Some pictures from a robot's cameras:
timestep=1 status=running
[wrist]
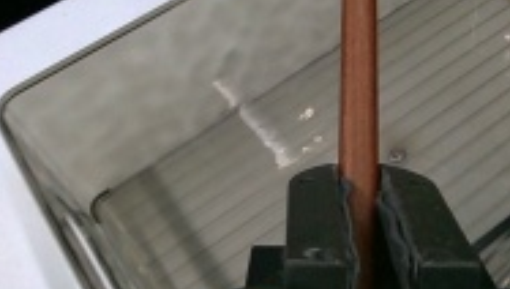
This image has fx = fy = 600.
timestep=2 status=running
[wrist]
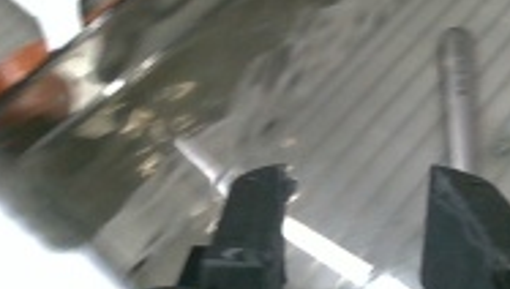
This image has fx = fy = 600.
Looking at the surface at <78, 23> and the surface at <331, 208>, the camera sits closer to the surface at <331, 208>.
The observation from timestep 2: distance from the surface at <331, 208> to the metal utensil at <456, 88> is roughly 7.3 centimeters
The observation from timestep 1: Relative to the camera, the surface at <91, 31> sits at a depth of 36.4 centimeters.
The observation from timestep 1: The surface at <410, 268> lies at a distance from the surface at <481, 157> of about 20.1 centimeters.
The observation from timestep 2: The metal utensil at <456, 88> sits 23.4 centimeters from the camera.
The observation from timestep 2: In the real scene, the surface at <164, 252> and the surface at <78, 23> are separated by 10.8 centimeters, point to point.
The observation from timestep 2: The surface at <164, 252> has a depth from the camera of 21.4 centimeters.
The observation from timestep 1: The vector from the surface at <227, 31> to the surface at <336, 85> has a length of 6.4 centimeters.
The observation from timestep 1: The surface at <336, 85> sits 29.7 centimeters from the camera.
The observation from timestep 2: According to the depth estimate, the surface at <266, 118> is 23.9 centimeters from the camera.
